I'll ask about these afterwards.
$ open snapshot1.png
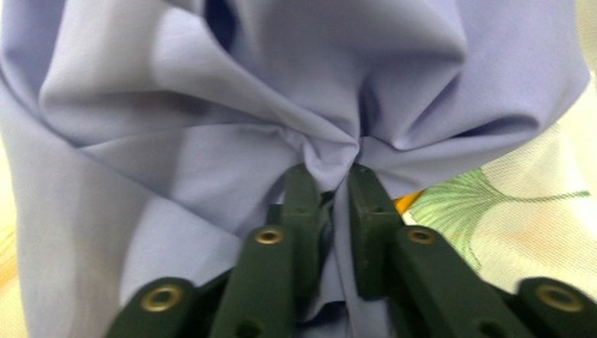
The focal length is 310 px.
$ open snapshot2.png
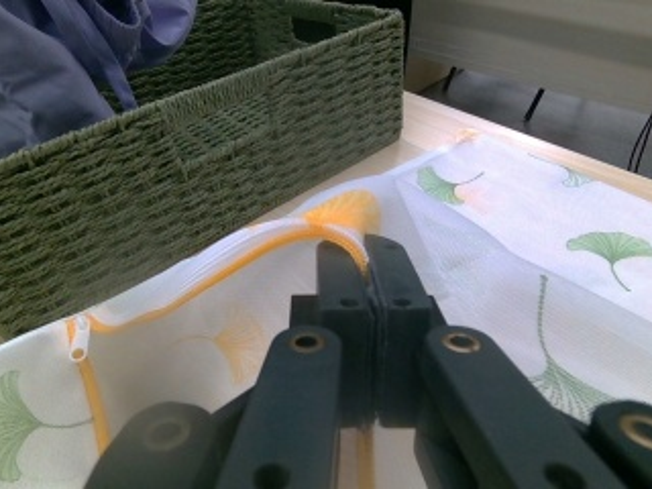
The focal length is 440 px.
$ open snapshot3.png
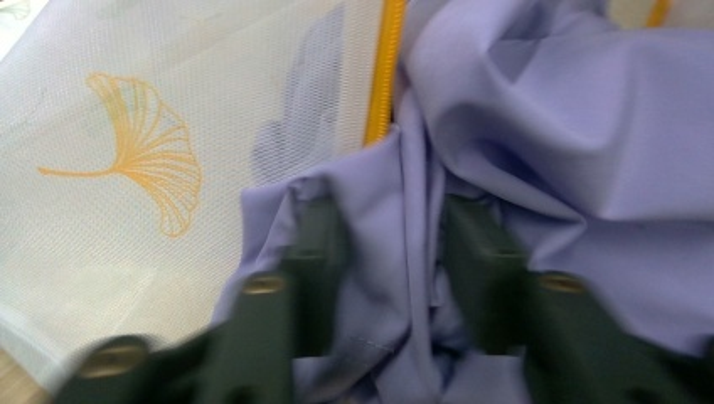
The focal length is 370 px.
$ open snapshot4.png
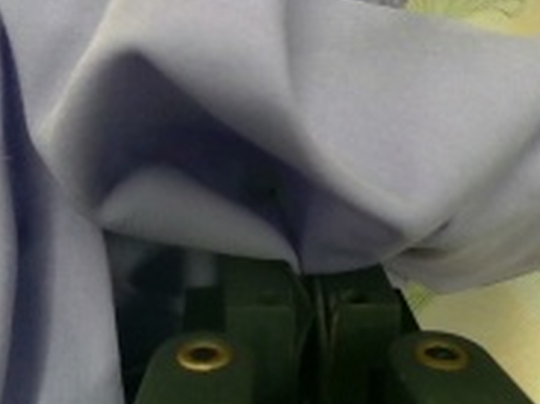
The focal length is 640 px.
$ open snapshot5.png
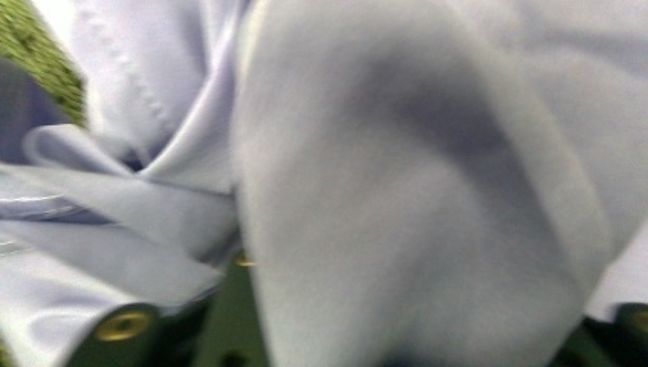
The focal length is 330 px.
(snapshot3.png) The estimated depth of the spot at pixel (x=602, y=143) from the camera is 8.3 cm.
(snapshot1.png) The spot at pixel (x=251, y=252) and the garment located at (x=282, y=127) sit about 4.5 cm from each other.
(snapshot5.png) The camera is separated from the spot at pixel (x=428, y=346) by 6.0 cm.
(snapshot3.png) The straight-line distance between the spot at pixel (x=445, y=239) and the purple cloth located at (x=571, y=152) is 3.5 cm.
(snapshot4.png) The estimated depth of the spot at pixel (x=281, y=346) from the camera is 7.7 cm.
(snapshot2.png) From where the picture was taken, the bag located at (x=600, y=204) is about 34.9 cm away.
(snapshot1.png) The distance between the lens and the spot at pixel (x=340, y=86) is 8.8 cm.
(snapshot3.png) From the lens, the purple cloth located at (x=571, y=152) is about 8.4 cm away.
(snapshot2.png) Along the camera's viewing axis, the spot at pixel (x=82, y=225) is 27.9 cm out.
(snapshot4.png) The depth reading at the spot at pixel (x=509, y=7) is 21.9 cm.
